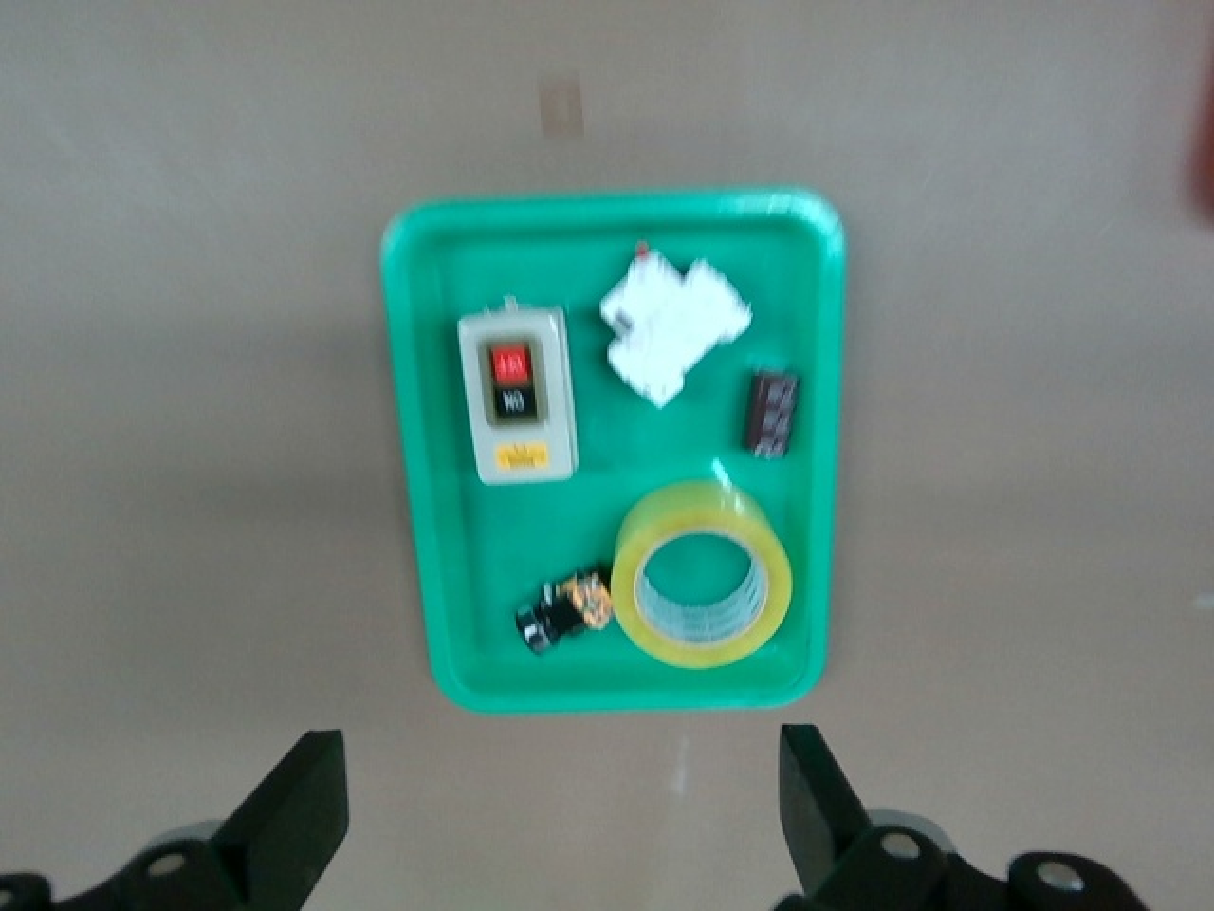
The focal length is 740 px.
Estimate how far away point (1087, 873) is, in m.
0.093
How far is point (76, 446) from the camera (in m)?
0.488
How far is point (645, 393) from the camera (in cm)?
46.6
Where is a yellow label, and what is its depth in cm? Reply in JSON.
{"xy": [516, 456], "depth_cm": 42.6}
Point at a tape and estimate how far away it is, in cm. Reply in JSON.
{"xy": [706, 634], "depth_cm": 47.5}
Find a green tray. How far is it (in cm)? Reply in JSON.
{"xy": [554, 251], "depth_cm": 44.1}
